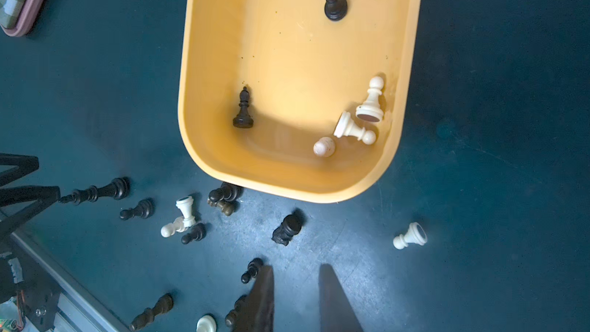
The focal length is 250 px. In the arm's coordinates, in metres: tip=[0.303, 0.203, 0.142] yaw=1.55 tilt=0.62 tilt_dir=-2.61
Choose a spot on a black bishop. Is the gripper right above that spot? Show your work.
Black bishop: pixel (243, 110)
Going straight down, the gripper lands at: (340, 210)
Gap right in the image ≈ -0.089 m
Gap up in the image ≈ 0.087 m
Image right, in the arm's axes = (cos(yaw), sin(yaw)) = (cos(1.55), sin(1.55)) = (0.021, 1.000)
Image up, in the arm's axes = (-sin(yaw), cos(yaw)) = (-1.000, 0.021)
Move = gap right * image right + gap up * image up = -0.089 * (0.021, 1.000) + 0.087 * (-1.000, 0.021) = (-0.089, -0.087) m
New position = tip + move = (0.303, 0.203) + (-0.089, -0.087) = (0.214, 0.116) m
Distance to move = sqrt((-0.089)^2 + (-0.087)^2) = 0.124 m
Lined up (within 0.02 m)? 0.124 >= 0.02, so no
